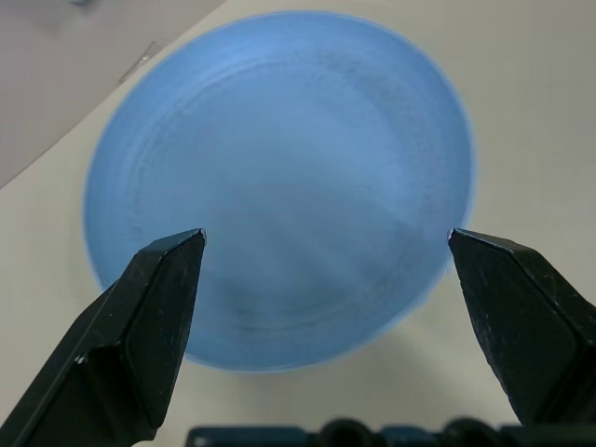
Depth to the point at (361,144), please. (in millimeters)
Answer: 199 millimeters.
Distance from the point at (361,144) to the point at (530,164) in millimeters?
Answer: 84 millimeters.
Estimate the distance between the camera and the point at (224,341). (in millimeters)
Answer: 170 millimeters.
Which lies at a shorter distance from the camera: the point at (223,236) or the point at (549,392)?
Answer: The point at (549,392).
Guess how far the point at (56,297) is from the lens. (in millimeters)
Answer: 211 millimeters.
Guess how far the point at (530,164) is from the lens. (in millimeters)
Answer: 181 millimeters.
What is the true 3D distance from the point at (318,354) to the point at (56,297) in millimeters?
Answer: 157 millimeters.
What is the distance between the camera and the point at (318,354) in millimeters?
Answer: 164 millimeters.
